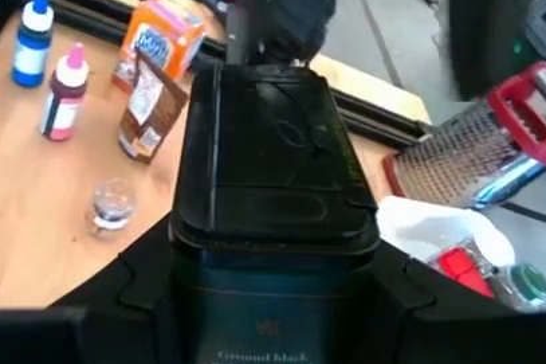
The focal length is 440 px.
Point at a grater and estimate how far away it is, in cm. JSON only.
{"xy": [491, 149], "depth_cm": 55.8}
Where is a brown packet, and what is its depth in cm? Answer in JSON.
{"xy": [157, 97], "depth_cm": 43.8}
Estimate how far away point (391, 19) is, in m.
3.473
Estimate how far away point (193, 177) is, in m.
0.074
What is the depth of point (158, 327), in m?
0.063
